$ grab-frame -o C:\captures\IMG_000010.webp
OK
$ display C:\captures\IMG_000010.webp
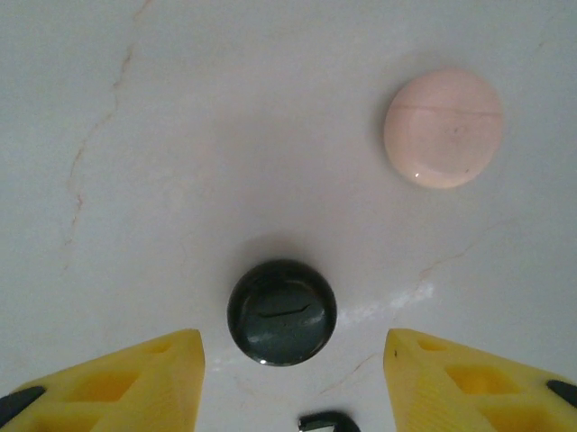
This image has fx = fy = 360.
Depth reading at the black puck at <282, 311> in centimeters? Depth: 15.0cm.
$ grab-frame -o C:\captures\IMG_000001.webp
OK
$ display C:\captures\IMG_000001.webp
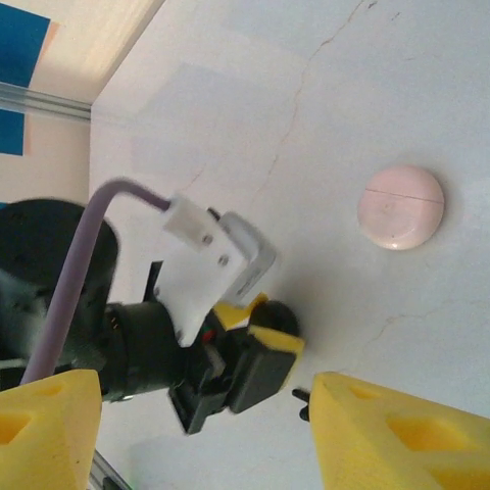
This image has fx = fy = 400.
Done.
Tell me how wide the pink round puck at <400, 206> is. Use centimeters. The pink round puck at <400, 206>: about 4.7cm.
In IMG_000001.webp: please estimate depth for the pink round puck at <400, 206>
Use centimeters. Maybe 22.4cm.
